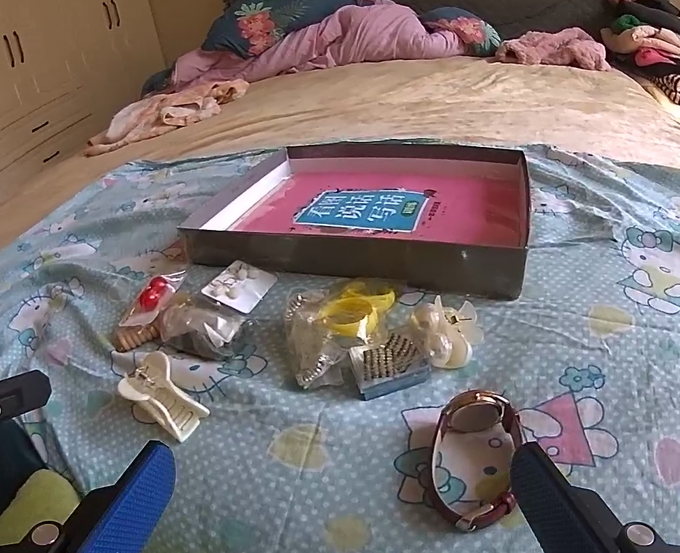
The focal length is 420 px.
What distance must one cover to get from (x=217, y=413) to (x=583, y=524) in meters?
0.23

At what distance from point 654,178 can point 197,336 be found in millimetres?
563

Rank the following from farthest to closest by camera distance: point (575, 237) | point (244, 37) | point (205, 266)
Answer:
point (244, 37)
point (205, 266)
point (575, 237)

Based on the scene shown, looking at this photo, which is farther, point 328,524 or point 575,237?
point 575,237

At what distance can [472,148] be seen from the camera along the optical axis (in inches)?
17.36

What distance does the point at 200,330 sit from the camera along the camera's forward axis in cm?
28.0

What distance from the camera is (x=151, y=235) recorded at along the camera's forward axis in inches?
18.16

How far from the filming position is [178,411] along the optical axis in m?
0.24

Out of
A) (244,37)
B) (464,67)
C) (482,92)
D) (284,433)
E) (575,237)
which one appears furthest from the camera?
(244,37)

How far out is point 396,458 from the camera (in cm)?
20.2

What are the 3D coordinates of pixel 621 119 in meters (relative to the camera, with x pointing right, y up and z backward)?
(0.569, 0.344, -0.664)

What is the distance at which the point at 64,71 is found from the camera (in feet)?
6.08

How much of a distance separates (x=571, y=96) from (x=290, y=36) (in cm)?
108.1

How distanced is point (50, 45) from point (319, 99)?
204.4cm

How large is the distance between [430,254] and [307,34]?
1490 mm

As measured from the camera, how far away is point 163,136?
1000 millimetres

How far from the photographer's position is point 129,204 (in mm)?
559

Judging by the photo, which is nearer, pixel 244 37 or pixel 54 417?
pixel 54 417

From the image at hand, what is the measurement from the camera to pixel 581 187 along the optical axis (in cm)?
39.3

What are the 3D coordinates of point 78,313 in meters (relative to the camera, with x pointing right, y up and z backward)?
(-0.255, -0.029, -0.345)

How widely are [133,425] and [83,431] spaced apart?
0.05 meters

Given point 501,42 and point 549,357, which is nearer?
point 549,357

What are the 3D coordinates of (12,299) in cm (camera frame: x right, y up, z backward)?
(-42.2, -1.3, -41.1)
